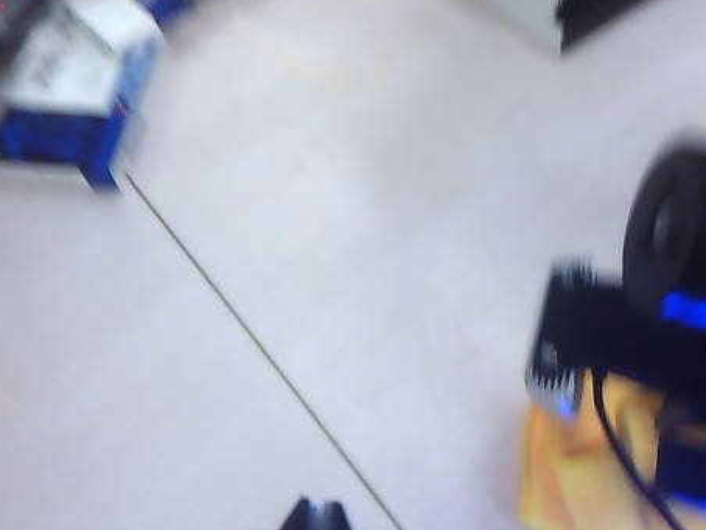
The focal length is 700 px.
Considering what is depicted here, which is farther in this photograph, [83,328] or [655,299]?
[83,328]

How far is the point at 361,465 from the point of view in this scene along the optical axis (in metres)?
0.41

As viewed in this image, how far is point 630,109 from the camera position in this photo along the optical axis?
52.5 cm

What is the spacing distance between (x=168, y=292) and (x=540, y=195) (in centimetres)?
26.1

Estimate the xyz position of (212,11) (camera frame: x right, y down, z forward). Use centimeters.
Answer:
(-11.8, -21.4, 59.3)

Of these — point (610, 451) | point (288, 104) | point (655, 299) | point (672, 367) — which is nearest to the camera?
point (655, 299)

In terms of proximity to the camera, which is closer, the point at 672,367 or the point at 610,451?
the point at 672,367

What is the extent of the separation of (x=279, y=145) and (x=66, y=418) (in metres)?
0.23

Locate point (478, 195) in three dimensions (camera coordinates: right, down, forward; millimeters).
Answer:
(88, -49, 492)

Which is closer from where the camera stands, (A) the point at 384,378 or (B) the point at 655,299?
(B) the point at 655,299

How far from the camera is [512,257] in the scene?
467mm

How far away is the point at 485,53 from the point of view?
559 millimetres

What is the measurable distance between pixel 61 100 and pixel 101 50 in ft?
0.17

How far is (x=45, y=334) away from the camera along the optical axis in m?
0.45

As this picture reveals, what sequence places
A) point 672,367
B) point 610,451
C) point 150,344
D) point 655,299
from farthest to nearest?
point 150,344, point 610,451, point 672,367, point 655,299

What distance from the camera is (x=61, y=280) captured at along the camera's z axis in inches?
18.61

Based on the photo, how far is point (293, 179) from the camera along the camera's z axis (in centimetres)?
50.5

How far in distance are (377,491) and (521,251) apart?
18.2cm

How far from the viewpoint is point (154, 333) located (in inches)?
17.79

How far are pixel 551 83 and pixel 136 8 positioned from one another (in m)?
0.33

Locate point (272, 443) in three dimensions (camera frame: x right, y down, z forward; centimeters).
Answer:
(-4.6, 10.3, 41.5)

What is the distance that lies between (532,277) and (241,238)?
197 millimetres

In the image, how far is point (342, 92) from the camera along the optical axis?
544 mm
